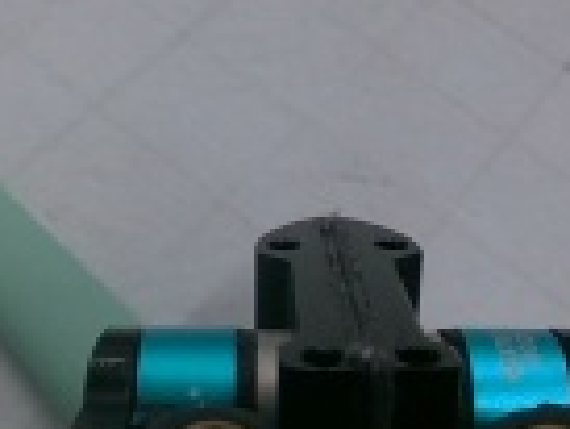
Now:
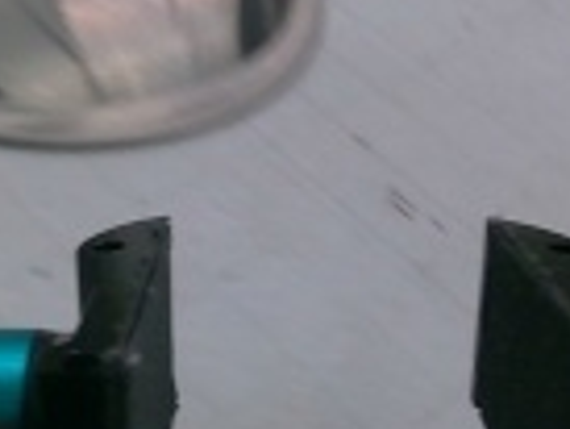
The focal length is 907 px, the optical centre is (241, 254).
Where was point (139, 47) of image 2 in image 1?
out of view
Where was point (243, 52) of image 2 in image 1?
out of view
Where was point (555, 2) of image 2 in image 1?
out of view
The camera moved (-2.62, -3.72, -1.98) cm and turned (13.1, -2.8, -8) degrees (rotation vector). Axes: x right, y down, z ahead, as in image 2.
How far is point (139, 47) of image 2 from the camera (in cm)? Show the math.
In image 1: out of view, so can't triangulate
Estimated depth ≈ 22.1 cm
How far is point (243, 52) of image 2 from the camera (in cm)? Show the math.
In image 1: out of view, so can't triangulate
Estimated depth ≈ 22.9 cm
